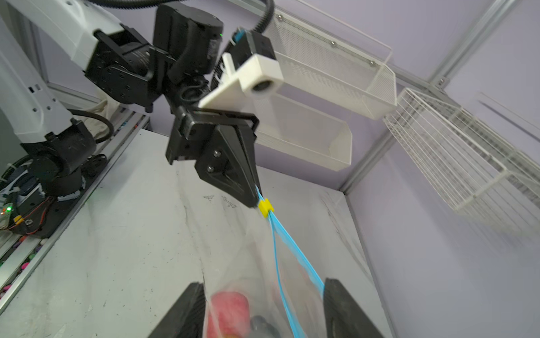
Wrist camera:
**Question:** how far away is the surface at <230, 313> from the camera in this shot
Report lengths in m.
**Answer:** 0.384 meters

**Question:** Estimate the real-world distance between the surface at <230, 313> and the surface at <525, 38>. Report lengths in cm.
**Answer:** 75.4 centimeters

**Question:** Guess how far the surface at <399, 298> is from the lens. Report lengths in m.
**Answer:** 0.567 meters

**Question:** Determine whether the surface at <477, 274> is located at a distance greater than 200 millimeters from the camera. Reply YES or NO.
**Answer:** YES

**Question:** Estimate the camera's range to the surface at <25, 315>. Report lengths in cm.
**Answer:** 31.1 centimeters

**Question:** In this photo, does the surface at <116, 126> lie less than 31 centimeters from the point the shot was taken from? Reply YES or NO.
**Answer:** NO

